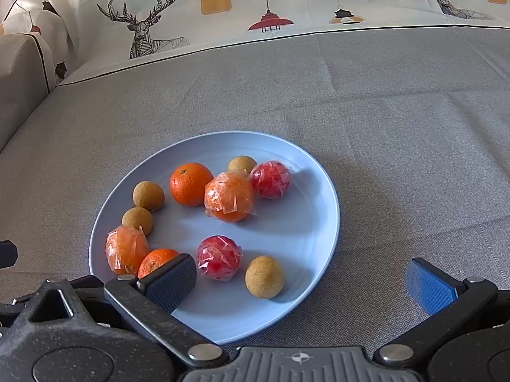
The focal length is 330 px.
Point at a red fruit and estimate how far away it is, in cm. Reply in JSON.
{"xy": [269, 178], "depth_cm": 24.7}
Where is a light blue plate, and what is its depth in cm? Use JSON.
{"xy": [293, 228], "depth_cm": 24.1}
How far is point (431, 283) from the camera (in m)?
0.106
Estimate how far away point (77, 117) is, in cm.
39.7
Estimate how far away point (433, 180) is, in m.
0.266
